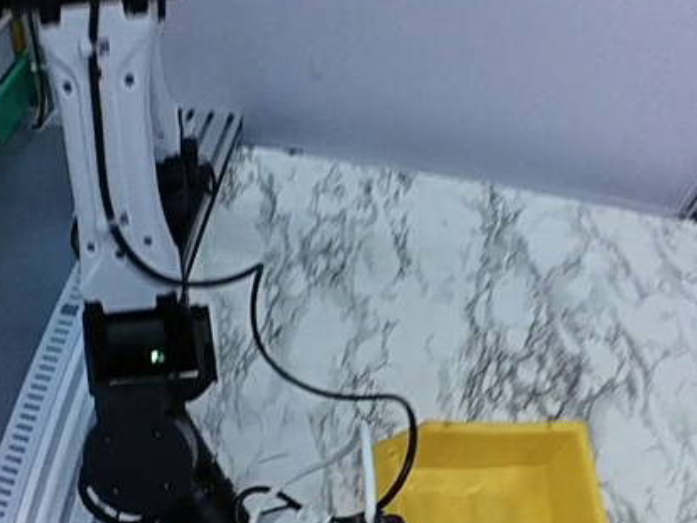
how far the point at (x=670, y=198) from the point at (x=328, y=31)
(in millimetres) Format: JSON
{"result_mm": 602}
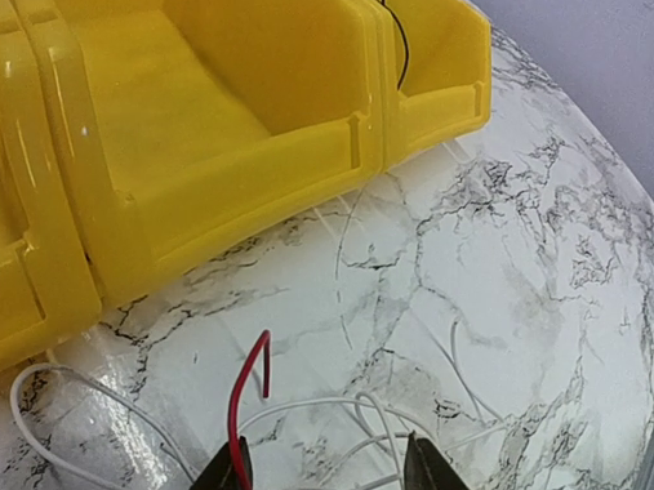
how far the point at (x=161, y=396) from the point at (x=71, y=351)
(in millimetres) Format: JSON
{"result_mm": 32}
